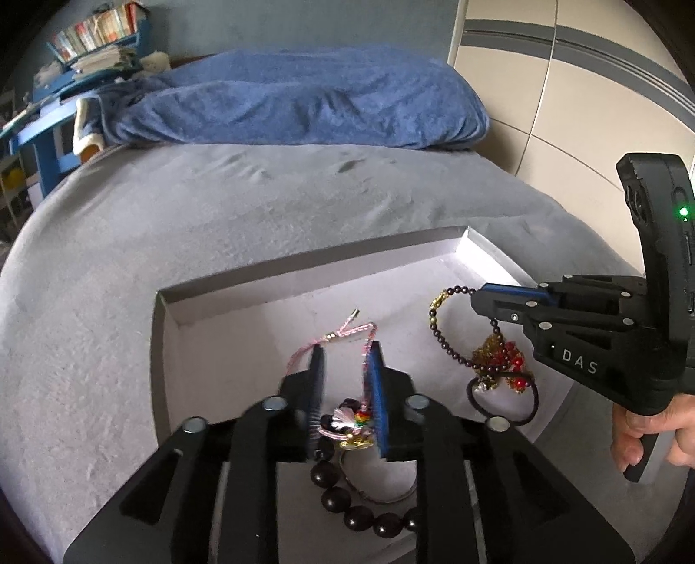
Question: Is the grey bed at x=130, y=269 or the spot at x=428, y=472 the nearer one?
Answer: spot at x=428, y=472

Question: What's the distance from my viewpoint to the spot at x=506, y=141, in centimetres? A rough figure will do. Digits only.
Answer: 119

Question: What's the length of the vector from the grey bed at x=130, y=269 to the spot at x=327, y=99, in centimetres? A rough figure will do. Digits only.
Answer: 73

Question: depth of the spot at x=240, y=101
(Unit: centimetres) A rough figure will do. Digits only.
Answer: 59

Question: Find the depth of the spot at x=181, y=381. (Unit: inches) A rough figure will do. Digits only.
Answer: 5

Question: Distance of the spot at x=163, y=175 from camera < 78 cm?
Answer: yep

